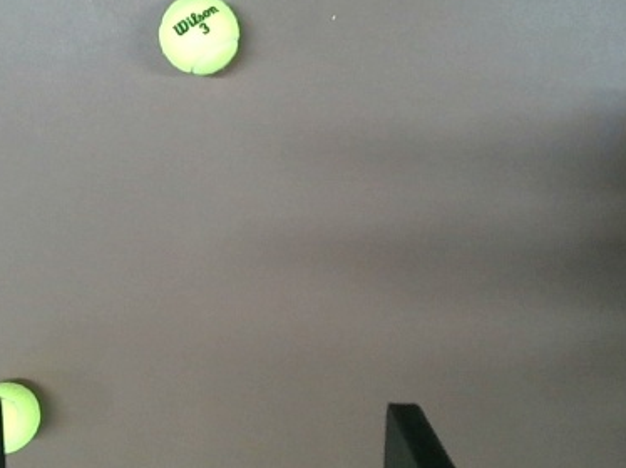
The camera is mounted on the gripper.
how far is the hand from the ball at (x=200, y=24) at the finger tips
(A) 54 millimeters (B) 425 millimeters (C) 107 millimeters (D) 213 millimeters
B
